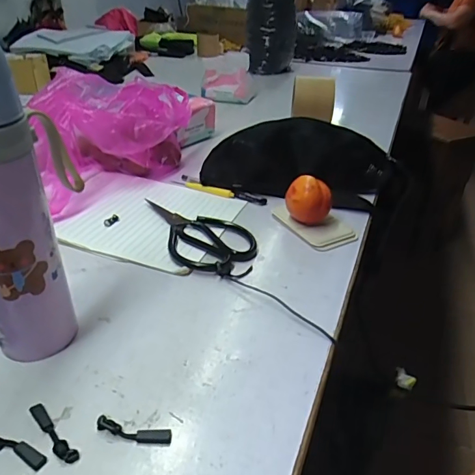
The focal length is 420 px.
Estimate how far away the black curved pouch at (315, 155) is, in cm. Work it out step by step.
Edges: (208, 153), (400, 186)
Actual size: about 28.4 cm
Size in pixels = sqrt((400 - 208)^2 + (186 - 153)^2) = 195 px
Depth = focal length * actual size / size in pixels = 420 * 28.4 / 195 = 61.2 cm
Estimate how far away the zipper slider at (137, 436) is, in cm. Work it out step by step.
Edges: (97, 423), (171, 440)
Actual size: about 5.4 cm
Size in pixels = sqrt((171 - 97)^2 + (440 - 423)^2) = 76 px
Depth = focal length * actual size / size in pixels = 420 * 5.4 / 76 = 29.8 cm
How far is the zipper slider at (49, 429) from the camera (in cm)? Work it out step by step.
Edges: (31, 406), (74, 462)
Actual size: about 4.9 cm
Size in pixels = sqrt((74 - 31)^2 + (462 - 406)^2) = 71 px
Depth = focal length * actual size / size in pixels = 420 * 4.9 / 71 = 29.0 cm
